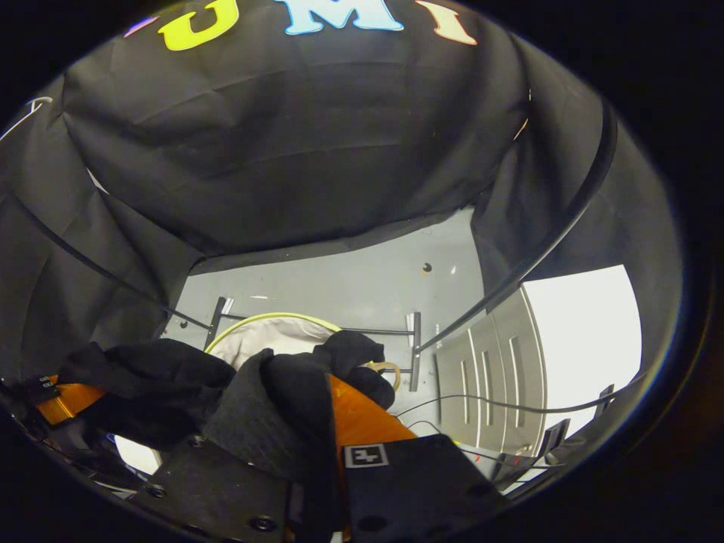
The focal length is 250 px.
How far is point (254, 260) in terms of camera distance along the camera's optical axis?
3.253 ft

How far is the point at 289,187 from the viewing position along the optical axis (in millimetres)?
755

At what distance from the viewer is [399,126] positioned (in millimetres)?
638

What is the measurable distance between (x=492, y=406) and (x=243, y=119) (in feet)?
3.297

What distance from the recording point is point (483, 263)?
3.351 ft

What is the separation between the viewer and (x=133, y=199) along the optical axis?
552 millimetres

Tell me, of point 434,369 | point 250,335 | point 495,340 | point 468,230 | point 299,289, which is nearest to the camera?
point 495,340

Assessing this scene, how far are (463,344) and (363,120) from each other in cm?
75.8

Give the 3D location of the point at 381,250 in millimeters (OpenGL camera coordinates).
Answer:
(88, 101, -1044)

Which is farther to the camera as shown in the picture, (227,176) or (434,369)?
(434,369)

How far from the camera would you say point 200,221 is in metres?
0.759

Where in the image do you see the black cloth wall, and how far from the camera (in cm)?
(299,150), 64.5 cm

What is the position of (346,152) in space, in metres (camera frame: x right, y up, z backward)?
(-0.032, 0.430, -0.691)

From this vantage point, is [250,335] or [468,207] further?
[468,207]

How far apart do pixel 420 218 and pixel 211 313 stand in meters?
1.066

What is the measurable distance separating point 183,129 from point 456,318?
47.05 inches

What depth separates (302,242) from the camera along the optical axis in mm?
1010

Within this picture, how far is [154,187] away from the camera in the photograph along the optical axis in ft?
1.835
